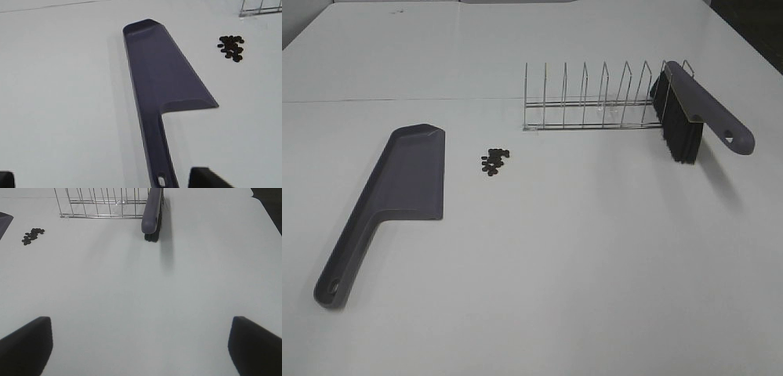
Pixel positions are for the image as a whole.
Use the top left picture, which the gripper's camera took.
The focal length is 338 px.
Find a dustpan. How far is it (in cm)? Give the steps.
Position in the image: (166, 74)
Edge pixels: (138, 115), (215, 100)
Span in pixels = sqrt((215 - 138)**2 + (115 - 100)**2) = 78 px
Physical span ~ 11.3 cm
Depth = focal length * physical span / span in pixels = 338 * 11.3 / 78 = 49.0 cm
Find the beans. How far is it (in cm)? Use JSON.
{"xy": [231, 48], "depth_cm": 55.5}
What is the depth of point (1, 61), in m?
0.565
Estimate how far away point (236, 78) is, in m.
0.513
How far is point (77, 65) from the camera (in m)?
0.550
